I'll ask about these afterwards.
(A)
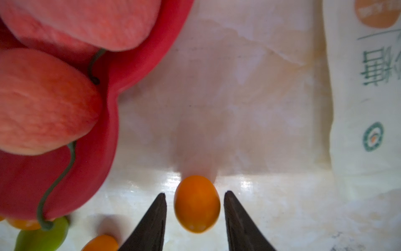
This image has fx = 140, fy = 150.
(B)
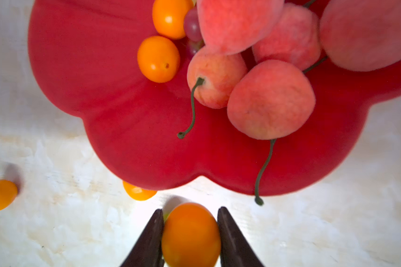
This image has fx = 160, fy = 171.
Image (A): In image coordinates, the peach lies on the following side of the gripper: left.
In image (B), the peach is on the right.
